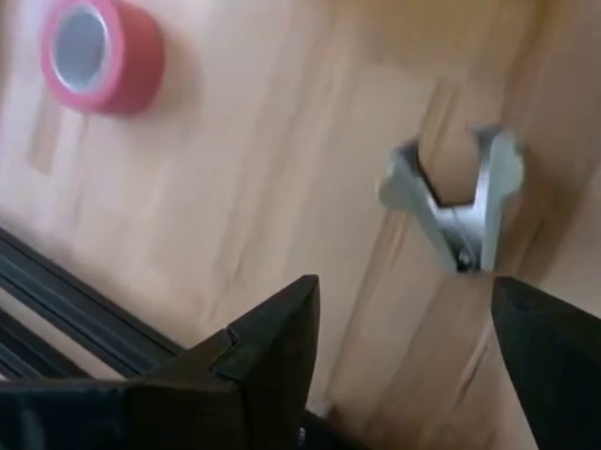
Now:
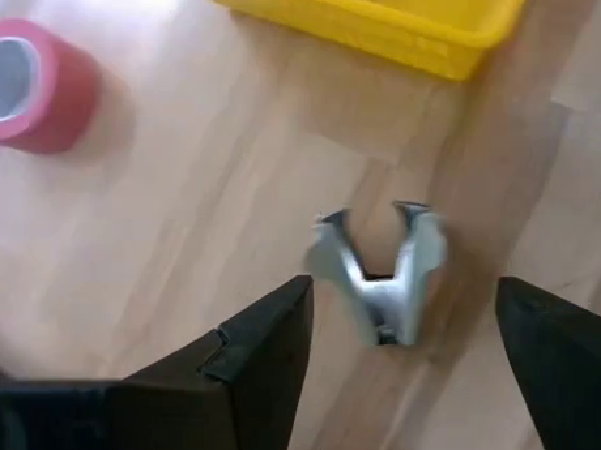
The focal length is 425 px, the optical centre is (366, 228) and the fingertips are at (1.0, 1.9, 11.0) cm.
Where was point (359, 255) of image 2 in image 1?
[432, 185]
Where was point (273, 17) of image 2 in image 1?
out of view
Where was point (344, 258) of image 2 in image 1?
[417, 189]
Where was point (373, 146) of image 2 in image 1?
[439, 68]
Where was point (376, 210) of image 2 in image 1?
[449, 133]
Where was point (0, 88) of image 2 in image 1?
[79, 56]
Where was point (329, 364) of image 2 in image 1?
[410, 292]
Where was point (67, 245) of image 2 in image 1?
[160, 199]
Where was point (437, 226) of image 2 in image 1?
[513, 147]
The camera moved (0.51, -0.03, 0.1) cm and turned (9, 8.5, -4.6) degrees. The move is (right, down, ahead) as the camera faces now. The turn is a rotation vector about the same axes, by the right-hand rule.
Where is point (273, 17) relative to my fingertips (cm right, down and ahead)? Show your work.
Match in image 1: out of view, so can't triangulate
Estimated depth ~ 18.8 cm
Right of the camera = (x - centre x) * depth / focal length = (273 - 366) * 18.8 / 425 = -4.1 cm
Down from the camera = (y - centre y) * depth / focal length = (17 - 228) * 18.8 / 425 = -9.3 cm
Offset = (right, down, depth) - fingertips = (-4.1, -9.3, 18.8) - (1.0, 1.9, 11.0) = (-5.1, -11.2, 7.8) cm
Between the fingers? no
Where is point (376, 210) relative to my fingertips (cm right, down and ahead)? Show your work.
Match in image 1: (449, 133)
Lens distortion: small
With the camera's turn undone = (449, 133) rotated by (-9, -8.5, 4.6) degrees = (388, 207)
Shift in x = 388 - 376 = 12 px
Pixels from centre = 388 - 366 = 22 px
Depth = (focal length * move right - pixels from centre * move ahead) / shift = (425 * 0.51 - 22 * 0.1) / 12 = (216.75 - 2.2) / 12 = 214.55 / 12 = 17.9 cm
Right of the camera = (x - centre x) * depth / focal length = (376 - 366) * 17.9 / 425 = 0.4 cm
Down from the camera = (y - centre y) * depth / focal length = (210 - 228) * 17.9 / 425 = -0.8 cm
Offset = (right, down, depth) - fingertips = (0.4, -0.8, 17.9) - (1.0, 1.9, 11.0) = (-0.6, -2.7, 6.9) cm
Between the fingers? no
